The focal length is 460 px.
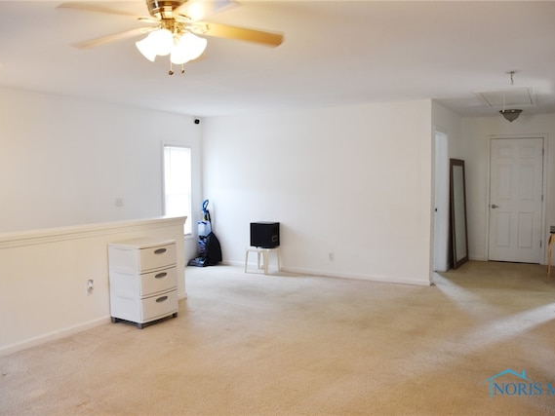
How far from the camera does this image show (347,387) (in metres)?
3.01

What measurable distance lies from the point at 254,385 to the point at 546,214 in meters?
6.08

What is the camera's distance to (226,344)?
3.79 metres

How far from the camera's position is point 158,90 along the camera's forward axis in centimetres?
502

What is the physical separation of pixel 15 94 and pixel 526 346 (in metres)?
5.41

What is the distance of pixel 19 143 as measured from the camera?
16.0 feet

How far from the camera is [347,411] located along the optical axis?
8.90 feet

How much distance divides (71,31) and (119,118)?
307 cm

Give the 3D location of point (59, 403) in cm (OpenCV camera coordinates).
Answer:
(-134, 121, 284)

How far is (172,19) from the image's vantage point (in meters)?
2.40

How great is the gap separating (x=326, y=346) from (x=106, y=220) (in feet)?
11.3

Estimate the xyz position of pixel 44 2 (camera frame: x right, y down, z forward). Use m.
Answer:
(-1.27, -1.12, 2.50)

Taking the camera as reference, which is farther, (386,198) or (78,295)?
(386,198)

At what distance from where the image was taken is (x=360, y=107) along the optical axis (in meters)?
6.07

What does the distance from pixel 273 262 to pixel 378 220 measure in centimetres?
175

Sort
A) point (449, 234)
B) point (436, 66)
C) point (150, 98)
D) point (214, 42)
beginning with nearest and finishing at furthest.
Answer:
point (214, 42) < point (436, 66) < point (150, 98) < point (449, 234)

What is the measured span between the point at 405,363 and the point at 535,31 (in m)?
2.46

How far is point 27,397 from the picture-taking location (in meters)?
2.92

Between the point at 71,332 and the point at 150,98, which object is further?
the point at 150,98

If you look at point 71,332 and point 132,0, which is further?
point 71,332

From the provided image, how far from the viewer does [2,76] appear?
426cm

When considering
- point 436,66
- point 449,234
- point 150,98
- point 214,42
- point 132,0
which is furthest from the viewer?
point 449,234

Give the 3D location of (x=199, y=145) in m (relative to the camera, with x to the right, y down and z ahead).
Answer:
(-1.26, -1.01, 7.44)
